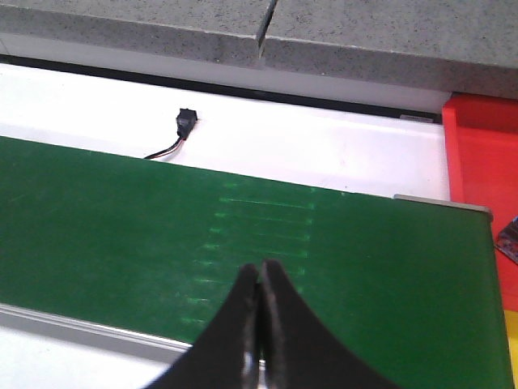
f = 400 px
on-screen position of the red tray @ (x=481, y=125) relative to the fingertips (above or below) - Above.
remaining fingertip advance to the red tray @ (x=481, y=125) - 37 centimeters.
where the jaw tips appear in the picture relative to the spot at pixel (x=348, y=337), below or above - Above.
